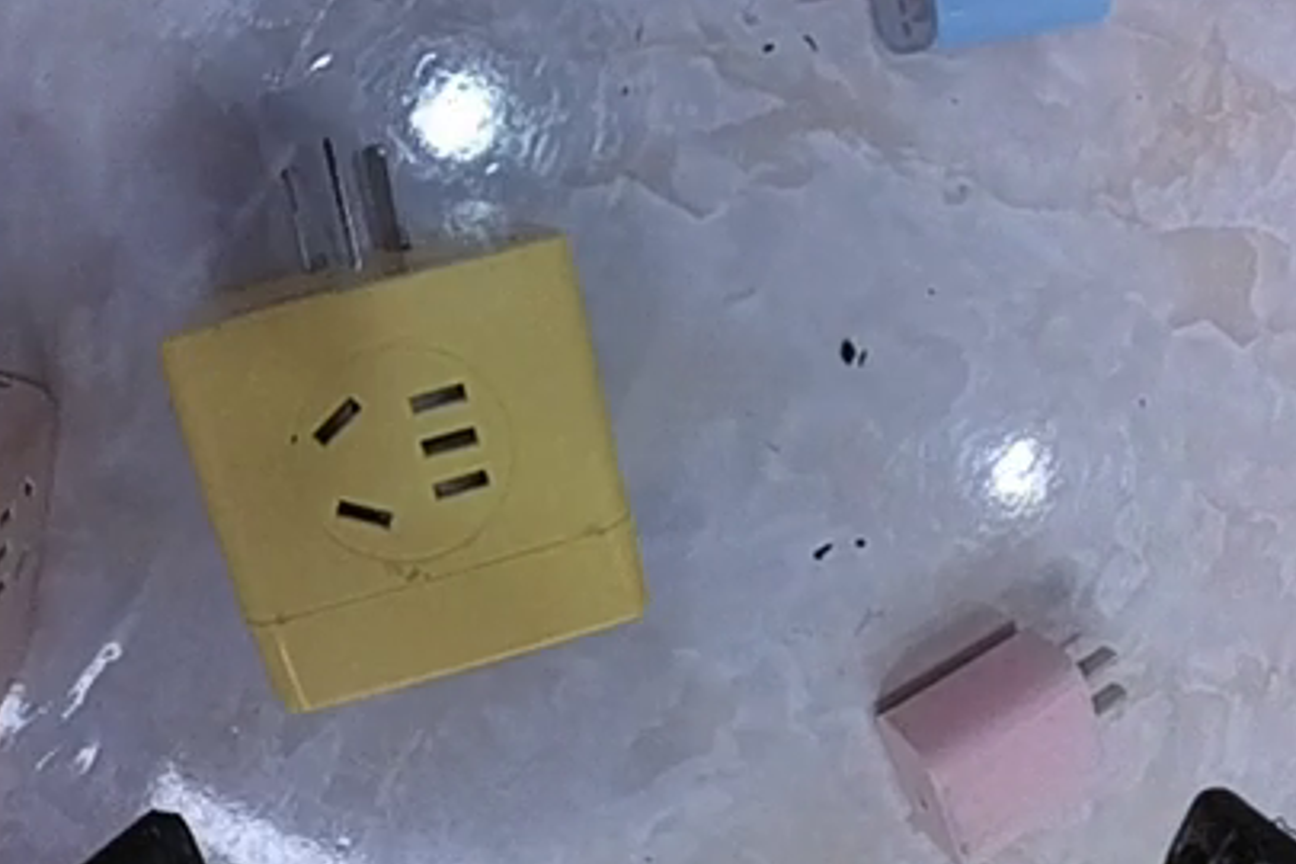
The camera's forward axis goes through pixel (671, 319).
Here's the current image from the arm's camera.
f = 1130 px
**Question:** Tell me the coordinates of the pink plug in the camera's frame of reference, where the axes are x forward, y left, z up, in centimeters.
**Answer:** (22.6, -6.9, -9.2)

